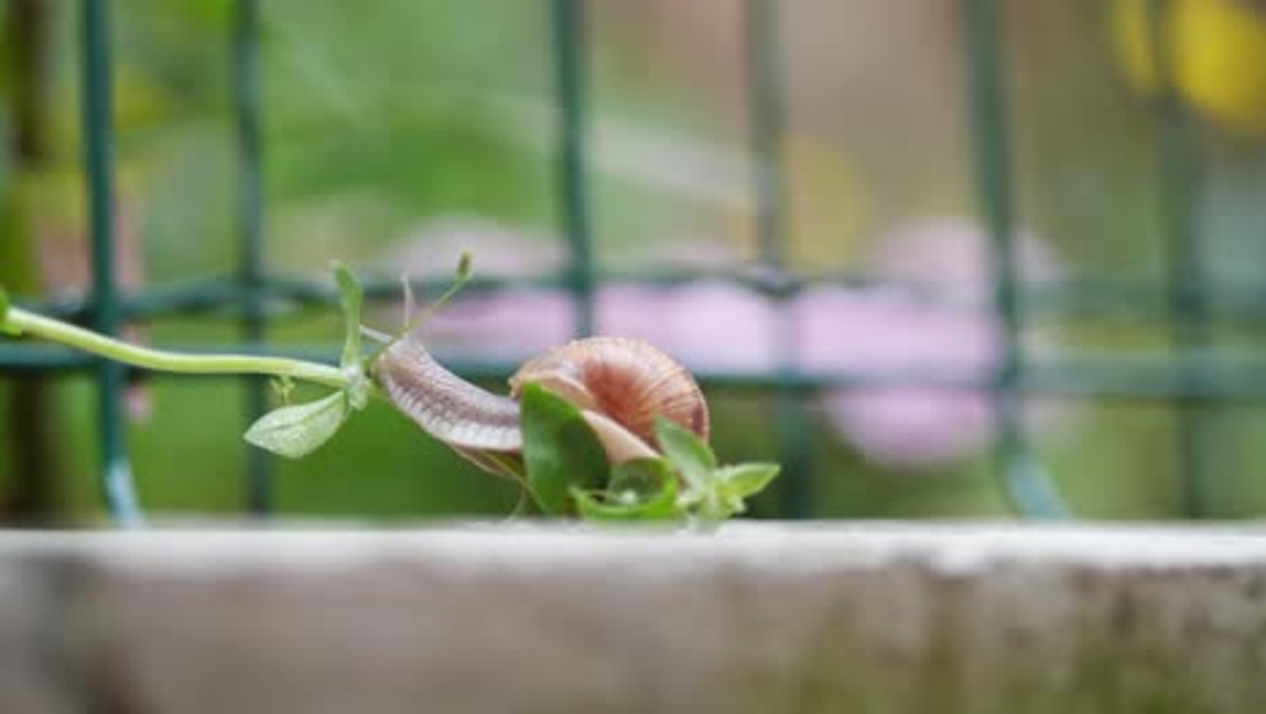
Q: Not the length, the width: how wide is the green leaf at pixel (558, 450)?
A: roughly 1.4 cm
Q: How far does the green leaf at pixel (558, 450) extend at its longest?
A: roughly 2.4 cm
